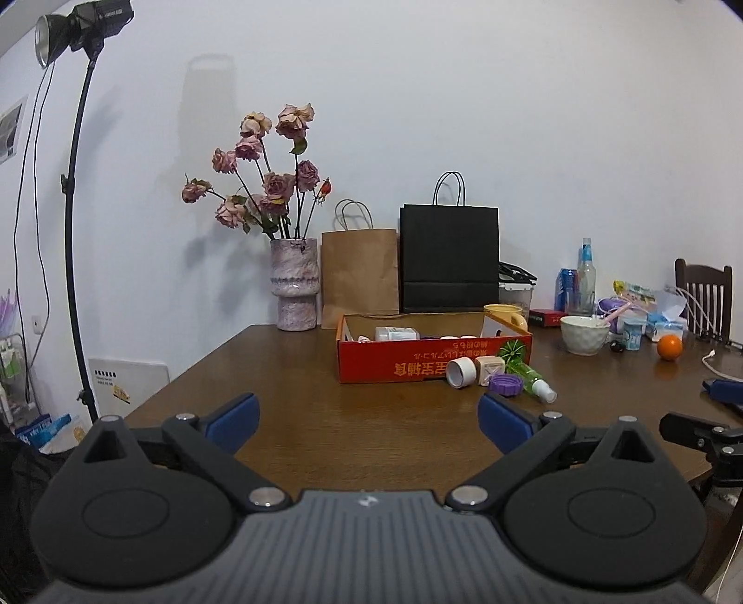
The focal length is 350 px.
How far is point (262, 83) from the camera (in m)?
0.878
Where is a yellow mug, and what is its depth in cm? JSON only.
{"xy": [514, 311], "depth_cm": 74.8}
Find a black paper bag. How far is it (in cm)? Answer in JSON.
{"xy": [447, 244], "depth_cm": 85.5}
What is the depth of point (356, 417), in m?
0.430
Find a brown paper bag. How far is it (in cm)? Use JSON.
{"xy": [360, 260], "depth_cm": 91.2}
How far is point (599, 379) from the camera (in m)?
0.501
